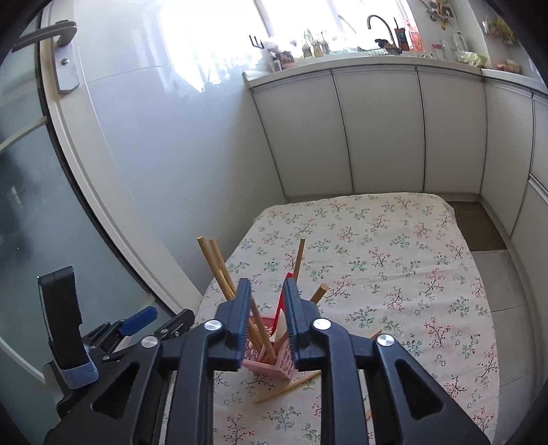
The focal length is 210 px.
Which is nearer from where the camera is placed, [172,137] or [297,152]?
[172,137]

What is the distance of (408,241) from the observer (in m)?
0.42

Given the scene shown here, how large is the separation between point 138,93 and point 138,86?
0.083ft

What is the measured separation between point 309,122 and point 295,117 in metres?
0.07

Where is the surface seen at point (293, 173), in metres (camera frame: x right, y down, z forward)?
(0.140, -0.320, 1.124)

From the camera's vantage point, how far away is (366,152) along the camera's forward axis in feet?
2.92

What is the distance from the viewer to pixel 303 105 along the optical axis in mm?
856

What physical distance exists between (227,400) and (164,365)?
1.020ft

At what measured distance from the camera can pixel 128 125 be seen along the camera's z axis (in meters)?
0.38

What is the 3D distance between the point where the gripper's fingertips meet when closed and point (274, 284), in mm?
335

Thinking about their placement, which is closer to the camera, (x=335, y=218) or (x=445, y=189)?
(x=335, y=218)

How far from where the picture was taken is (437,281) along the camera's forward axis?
31.2 centimetres

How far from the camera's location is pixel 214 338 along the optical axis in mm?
74

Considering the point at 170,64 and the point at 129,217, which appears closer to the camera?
the point at 129,217

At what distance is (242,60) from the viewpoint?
802 millimetres

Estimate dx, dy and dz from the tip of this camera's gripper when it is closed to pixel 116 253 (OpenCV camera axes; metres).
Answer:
(-0.251, 0.000, 0.152)

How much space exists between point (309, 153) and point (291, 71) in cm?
43.1

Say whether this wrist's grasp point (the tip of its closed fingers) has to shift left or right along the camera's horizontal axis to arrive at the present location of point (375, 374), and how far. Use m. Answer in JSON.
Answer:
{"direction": "right", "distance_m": 0.037}

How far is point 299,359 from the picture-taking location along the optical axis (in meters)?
0.07

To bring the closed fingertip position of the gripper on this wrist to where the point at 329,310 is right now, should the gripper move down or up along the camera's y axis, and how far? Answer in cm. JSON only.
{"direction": "down", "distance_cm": 11.2}

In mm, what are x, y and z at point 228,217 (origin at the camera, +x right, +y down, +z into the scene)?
(-143, -48, 760)

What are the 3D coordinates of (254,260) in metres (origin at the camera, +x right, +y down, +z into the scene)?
(-0.032, 0.075, 0.528)

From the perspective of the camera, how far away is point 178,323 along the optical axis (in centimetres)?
17.8

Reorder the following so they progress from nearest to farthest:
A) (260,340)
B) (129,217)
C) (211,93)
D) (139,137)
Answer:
(260,340) → (129,217) → (139,137) → (211,93)

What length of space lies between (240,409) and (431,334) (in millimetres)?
341

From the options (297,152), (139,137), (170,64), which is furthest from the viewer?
(297,152)

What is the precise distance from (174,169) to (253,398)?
1.876ft
